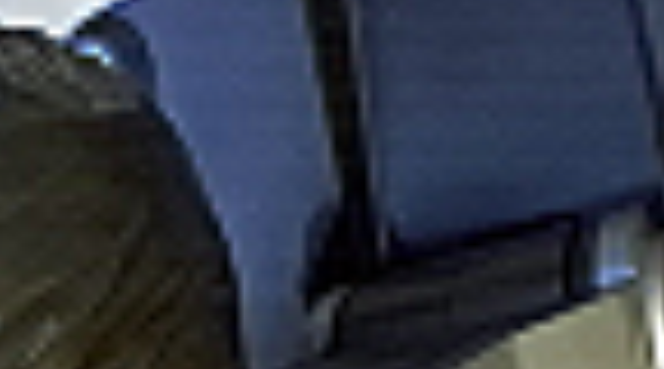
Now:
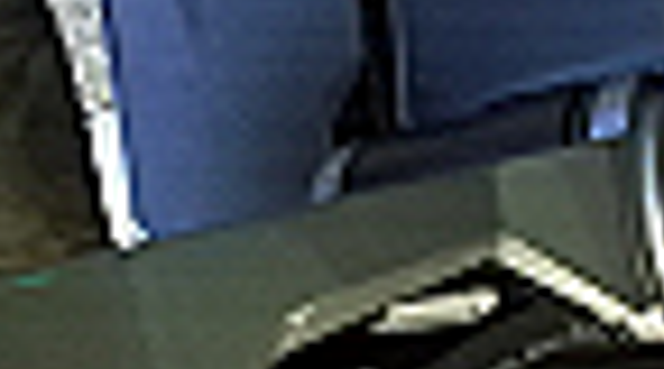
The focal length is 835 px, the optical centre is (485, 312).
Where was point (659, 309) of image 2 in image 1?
out of view
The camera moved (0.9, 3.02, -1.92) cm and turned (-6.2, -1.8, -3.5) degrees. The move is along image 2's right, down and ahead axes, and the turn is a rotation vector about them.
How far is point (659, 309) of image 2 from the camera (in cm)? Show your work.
In image 1: out of view, so can't triangulate
Depth ~ 36.7 cm
